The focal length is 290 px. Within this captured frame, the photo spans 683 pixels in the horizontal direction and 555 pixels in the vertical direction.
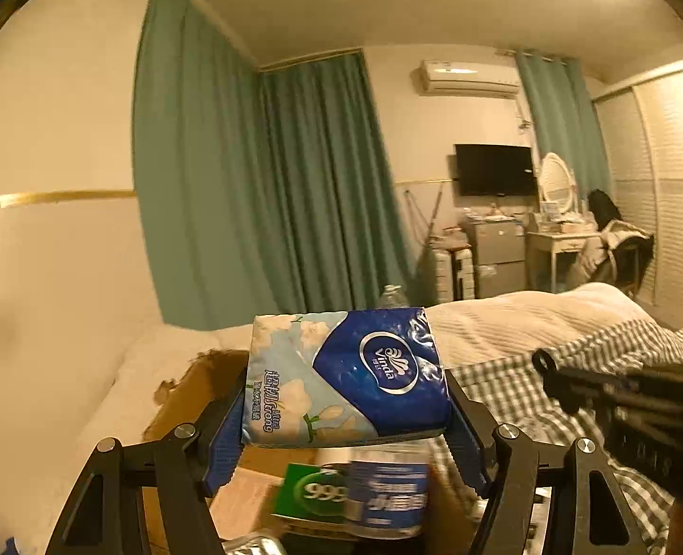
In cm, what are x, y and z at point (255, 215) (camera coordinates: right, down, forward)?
(-57.3, -42.2, 186.9)

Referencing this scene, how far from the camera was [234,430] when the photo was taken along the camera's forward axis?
81 millimetres

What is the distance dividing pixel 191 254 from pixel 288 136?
5.297 ft

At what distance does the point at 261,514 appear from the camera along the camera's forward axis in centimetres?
21.6

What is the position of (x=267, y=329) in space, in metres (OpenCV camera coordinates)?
(-0.029, 0.020, 0.110)

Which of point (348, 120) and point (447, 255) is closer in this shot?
point (447, 255)

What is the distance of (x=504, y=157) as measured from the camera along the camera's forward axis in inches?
79.27

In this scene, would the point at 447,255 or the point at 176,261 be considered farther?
the point at 447,255

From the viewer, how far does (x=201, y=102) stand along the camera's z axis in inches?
47.32

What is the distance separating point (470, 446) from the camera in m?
0.07

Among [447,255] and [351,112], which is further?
[351,112]

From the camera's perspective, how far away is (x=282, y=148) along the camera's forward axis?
229.2 centimetres

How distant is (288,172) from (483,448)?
2496 mm

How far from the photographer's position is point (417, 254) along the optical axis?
7.604 feet

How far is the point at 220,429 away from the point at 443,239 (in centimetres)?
214.5

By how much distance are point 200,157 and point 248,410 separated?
4.721 ft

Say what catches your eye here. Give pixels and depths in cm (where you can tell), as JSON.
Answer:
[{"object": "cardboard box", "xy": [200, 400]}, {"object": "tissue pack", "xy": [345, 376], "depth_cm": 9.5}]

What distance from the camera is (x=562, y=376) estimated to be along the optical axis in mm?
129
